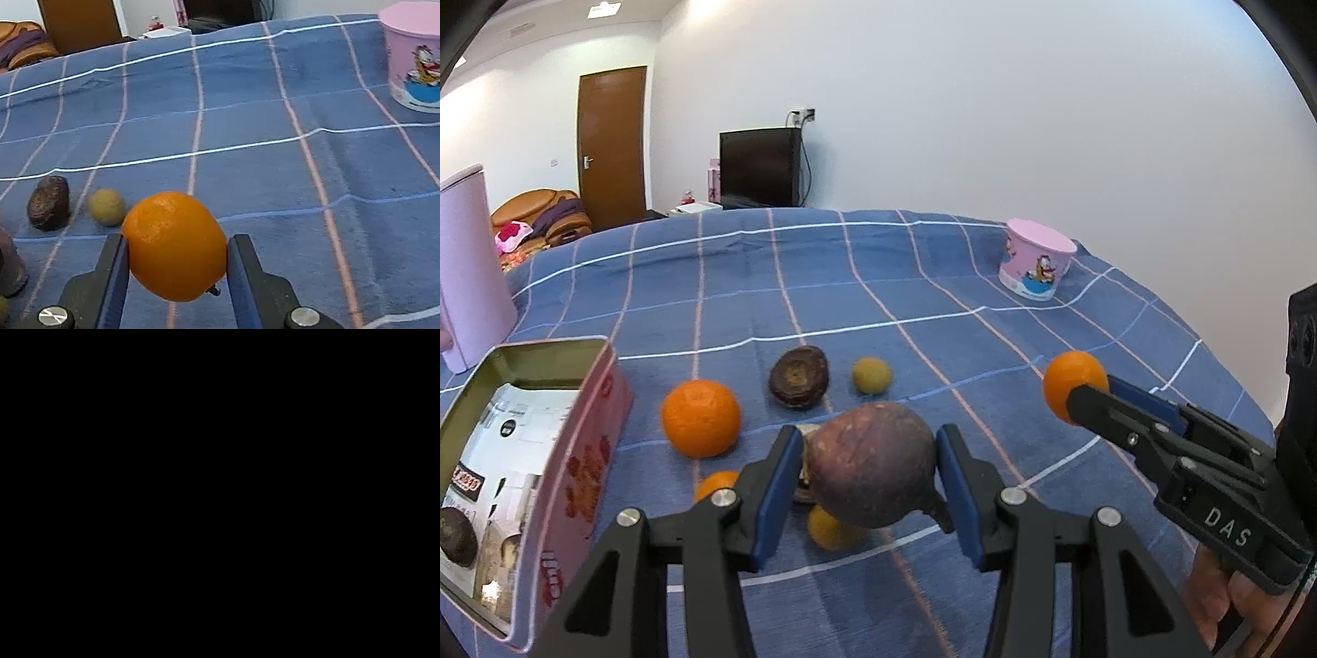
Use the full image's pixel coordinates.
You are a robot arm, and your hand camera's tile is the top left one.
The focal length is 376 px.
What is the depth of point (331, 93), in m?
0.36
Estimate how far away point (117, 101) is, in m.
0.44
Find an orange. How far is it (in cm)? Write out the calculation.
Location: (174, 253)
Opposite edges: (142, 200), (205, 292)
Apparent size = sqrt((205 - 142)^2 + (292 - 200)^2) = 112 px
Physical size: about 3.7 cm
Depth = focal length * physical size / apparent size = 376 * 3.7 / 112 = 12.4 cm
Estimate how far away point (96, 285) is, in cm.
8.8
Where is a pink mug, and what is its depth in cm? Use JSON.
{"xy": [433, 58], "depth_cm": 25.8}
